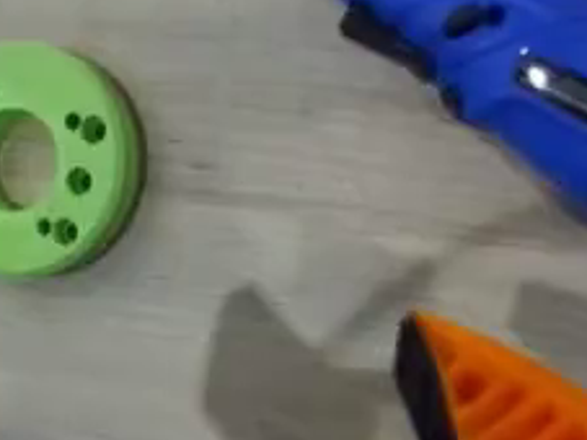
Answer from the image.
1. Please tell me the depth of the spot at (76, 231) as seen from the camera.
35.2 cm.
2. does the camera sit more than 20 cm from the spot at (309, 169)
Yep.
3. Estimate depth: the screwdriver at (562, 71).
28.9 cm.
4. Guess how far the spot at (267, 278) is from the lens.
34.6 cm.
5. Compare the depth of the spot at (53, 120) and the spot at (531, 135); which is closer to the camera?
The spot at (531, 135).
